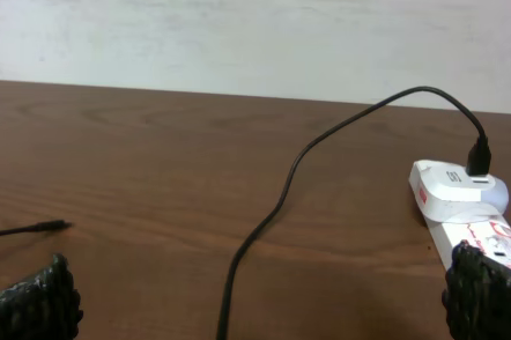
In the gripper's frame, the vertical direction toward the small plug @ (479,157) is down.
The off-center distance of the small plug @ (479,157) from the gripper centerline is 198 mm right.
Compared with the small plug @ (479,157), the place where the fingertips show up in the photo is lower.
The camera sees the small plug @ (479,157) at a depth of 328 mm.
